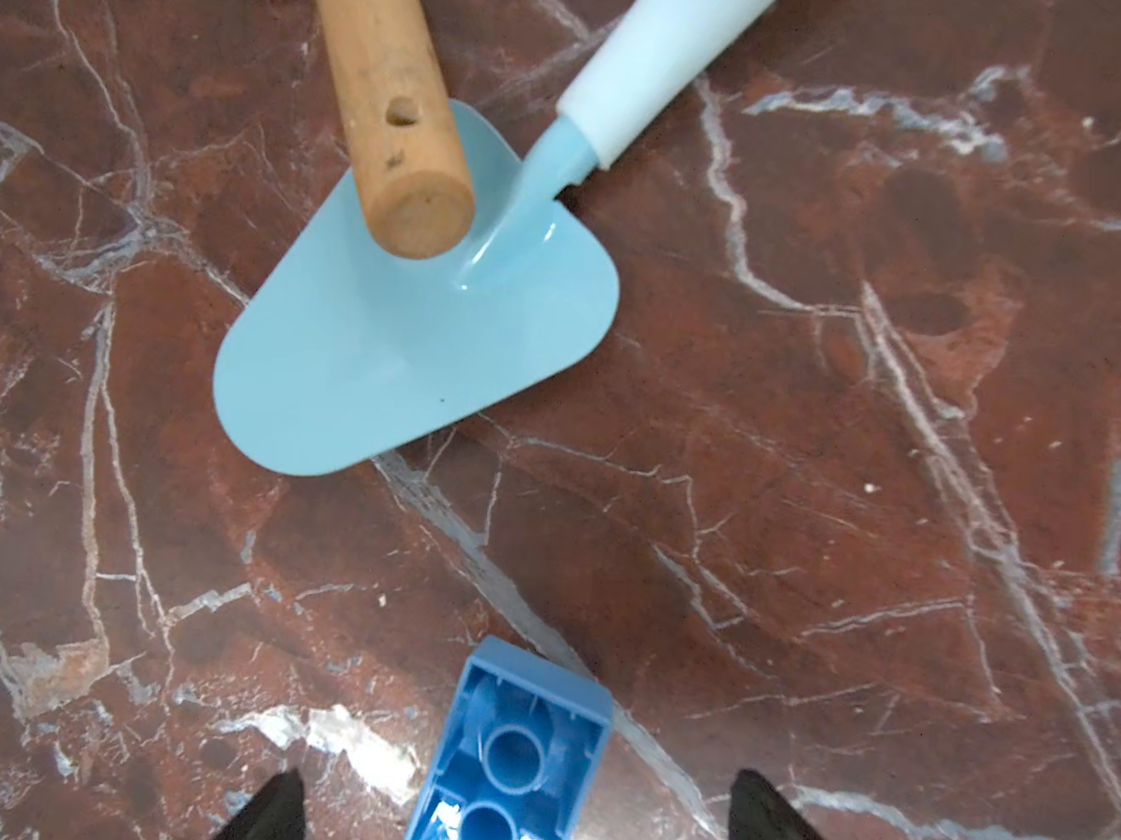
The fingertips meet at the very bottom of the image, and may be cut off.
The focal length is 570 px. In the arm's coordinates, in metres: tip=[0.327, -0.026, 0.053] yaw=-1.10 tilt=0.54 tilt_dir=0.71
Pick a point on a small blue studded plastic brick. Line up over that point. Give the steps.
Small blue studded plastic brick: at (530, 717)
Spot straight below the gripper: (529, 746)
Offset right in the picture ≈ 0.000 m
Offset up in the picture ≈ 0.005 m
Picture right, in the arm's axes = (cos(yaw), sin(yaw)) = (cos(-1.10), sin(-1.10)) = (0.454, -0.891)
Picture up, in the arm's axes = (-sin(yaw), cos(yaw)) = (0.891, 0.454)
Move = offset right × picture right + offset up × picture up = 0.000 × (0.454, -0.891) + 0.005 × (0.891, 0.454) = (0.004, 0.002) m
Goal = tip + move = (0.327, -0.026) + (0.004, 0.002) = (0.331, -0.024) m
Length of the move = √(0.004² + 0.002²) = 0.004 m
Lined up before the move (within 0.02 m)? 0.004 < 0.02, so yes
